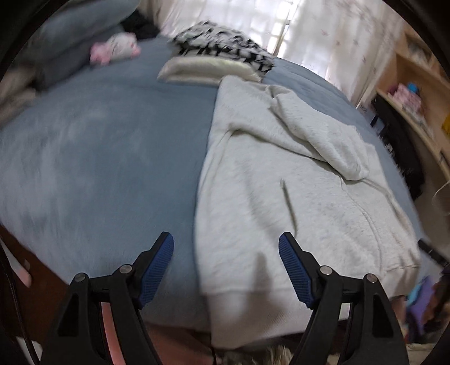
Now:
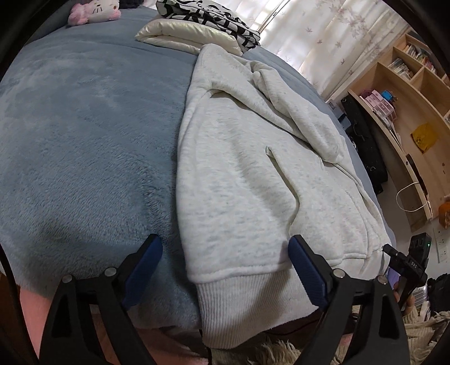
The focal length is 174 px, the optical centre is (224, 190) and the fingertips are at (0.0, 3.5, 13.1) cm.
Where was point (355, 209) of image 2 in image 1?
[369, 230]
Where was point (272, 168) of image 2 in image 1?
[279, 204]
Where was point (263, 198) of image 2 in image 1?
[266, 233]
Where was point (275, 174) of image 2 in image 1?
[280, 209]
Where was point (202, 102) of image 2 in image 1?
[220, 146]
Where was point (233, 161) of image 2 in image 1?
[245, 202]
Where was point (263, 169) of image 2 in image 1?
[268, 208]
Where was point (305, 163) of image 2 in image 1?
[321, 189]
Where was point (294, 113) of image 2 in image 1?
[311, 138]
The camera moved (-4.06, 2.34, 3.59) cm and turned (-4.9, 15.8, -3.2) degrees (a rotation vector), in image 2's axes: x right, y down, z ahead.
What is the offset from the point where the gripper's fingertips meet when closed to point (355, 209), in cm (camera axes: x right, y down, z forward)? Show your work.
Same point in image 1: (369, 230)
Lens distortion: too large to triangulate
Depth ≈ 19.5 cm
Right of the camera ≈ 18.8 cm
Down from the camera ≈ 2.7 cm
Offset = (right, down, depth) − fingertips = (18.8, 2.7, 19.5) − (0.0, 3.5, 13.1) = (18.8, -0.8, 6.4) cm
Between the fingers? no
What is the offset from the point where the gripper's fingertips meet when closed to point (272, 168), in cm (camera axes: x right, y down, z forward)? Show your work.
Same point in image 1: (279, 204)
Lens distortion: small
Corrected for the turn = (279, 204) rotated by (4.9, -15.8, 3.2) degrees = (229, 190)
Shift in x = 229 − 272 = -43 px
Pixels from centre = 229 − 224 = 5 px
Depth = (focal length × move right − pixels from centre × move ahead) / shift = (174 × (-4.06) − 5 × 3.59) / (-43) = (-706.44 − 17.95) / (-43) = -724.39 / (-43) = 16.8 cm
Right of the camera ≈ 4.9 cm
Down from the camera ≈ -2.1 cm
Offset = (right, down, depth) − fingertips = (4.9, -2.1, 16.8) − (0.0, 3.5, 13.1) = (4.9, -5.6, 3.7) cm
Between the fingers? no
